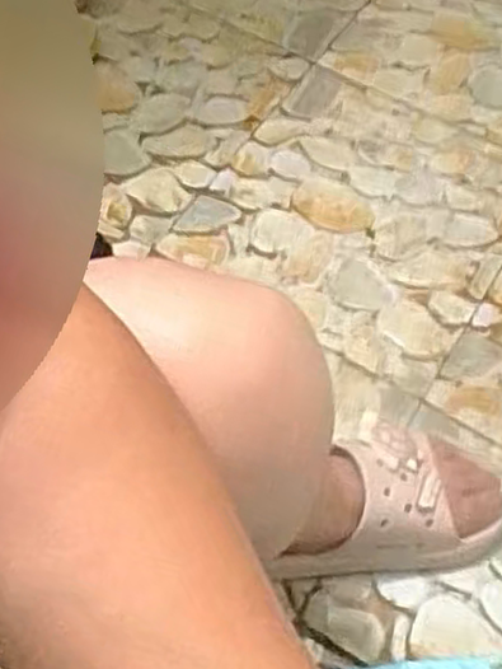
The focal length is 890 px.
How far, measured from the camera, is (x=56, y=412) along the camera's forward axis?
26.6 centimetres

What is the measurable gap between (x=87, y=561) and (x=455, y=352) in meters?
0.585

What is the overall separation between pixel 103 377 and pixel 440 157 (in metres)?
0.698

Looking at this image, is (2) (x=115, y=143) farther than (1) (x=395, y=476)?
Yes

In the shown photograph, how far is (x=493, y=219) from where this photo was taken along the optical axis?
86.4 centimetres

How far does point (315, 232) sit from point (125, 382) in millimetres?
614

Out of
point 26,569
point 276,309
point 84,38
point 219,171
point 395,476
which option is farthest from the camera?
point 84,38

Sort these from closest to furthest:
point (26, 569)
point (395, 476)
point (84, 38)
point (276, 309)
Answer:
point (26, 569) < point (276, 309) < point (395, 476) < point (84, 38)

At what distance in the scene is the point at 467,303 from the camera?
0.820 meters

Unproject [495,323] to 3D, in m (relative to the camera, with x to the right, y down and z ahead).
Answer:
(0.223, -0.010, 0.809)

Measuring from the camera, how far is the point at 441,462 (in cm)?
70.9

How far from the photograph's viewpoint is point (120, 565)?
26.5 centimetres

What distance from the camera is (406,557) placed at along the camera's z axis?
702 millimetres

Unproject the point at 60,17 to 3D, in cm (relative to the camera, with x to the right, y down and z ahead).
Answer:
(-21.9, -36.3, 100.0)

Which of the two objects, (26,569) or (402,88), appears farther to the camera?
(402,88)

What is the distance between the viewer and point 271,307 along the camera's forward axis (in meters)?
0.351

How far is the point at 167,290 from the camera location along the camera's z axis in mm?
342

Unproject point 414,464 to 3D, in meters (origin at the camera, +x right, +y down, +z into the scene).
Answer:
(0.124, 0.097, 0.686)

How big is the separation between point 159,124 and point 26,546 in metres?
0.737

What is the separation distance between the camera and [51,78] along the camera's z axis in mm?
984

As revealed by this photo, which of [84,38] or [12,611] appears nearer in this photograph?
[12,611]

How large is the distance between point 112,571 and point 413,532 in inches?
17.72

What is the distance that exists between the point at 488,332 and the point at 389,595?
246mm
